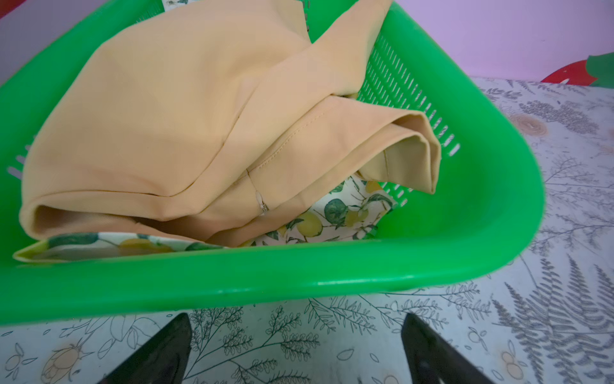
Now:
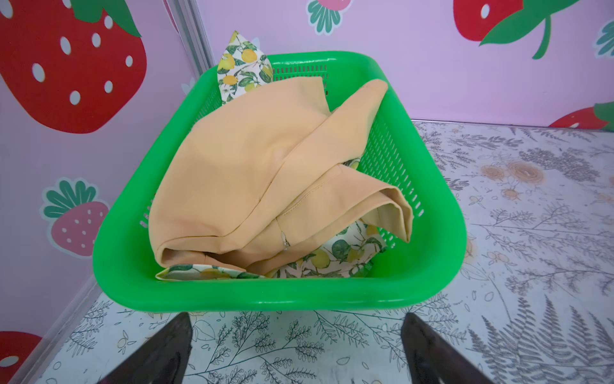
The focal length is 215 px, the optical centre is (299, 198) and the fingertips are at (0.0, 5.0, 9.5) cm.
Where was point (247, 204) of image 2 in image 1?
[203, 152]
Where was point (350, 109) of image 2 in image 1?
[345, 28]
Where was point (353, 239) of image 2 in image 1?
[350, 198]
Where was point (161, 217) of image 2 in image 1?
[49, 160]
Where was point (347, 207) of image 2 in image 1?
[350, 146]
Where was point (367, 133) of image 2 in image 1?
[366, 60]
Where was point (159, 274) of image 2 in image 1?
[23, 252]
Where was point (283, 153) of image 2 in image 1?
[254, 81]
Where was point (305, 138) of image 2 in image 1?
[284, 60]
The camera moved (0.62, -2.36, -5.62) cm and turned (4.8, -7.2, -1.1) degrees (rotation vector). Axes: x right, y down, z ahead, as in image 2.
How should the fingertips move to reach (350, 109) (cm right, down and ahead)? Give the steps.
Same point in image 1: (345, 28)
Lens distortion: small
Corrected for the turn = (345, 28) rotated by (-4.8, 7.2, 1.1) degrees = (374, 51)
Disparity in y = 51 - 109 = -58 px
Pixels from centre = 51 - 198 = -147 px
Depth = (focal length * move down - pixels from centre * move ahead) / disparity = (215 * (-2.36) - (-147) * (-5.62)) / (-58) = (-507.4 - 826.14) / (-58) = -1333.54 / (-58) = 23.0 cm
Right of the camera: about 5.4 cm
Down from the camera: about -8.9 cm
From the fingertips = (right, down, depth) - fingertips = (5.4, -8.9, 23.0) - (0.0, 5.0, 9.5) = (5.4, -13.9, 13.5) cm
If I closed now, would that point be between the fingertips? no
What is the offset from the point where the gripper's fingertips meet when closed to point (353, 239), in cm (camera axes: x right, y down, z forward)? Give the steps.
Same point in image 1: (350, 198)
Lens distortion: small
Corrected for the turn = (350, 198) rotated by (-4.8, 7.2, 1.1) degrees = (380, 218)
Disparity in x = 380 - 353 = 27 px
Pixels from centre = 380 - 299 = 81 px
Depth = (focal length * move right - pixels from centre * move ahead) / disparity = (215 * 0.62 - 81 * (-5.62)) / 27 = (133.3 - (-455.22)) / 27 = 588.52 / 27 = 21.8 cm
Right of the camera: about 5.5 cm
Down from the camera: about 3.9 cm
From the fingertips = (right, down, depth) - fingertips = (5.5, 3.9, 21.8) - (0.0, 5.0, 9.5) = (5.5, -1.1, 12.3) cm
If I closed now, would that point be between the fingertips? no
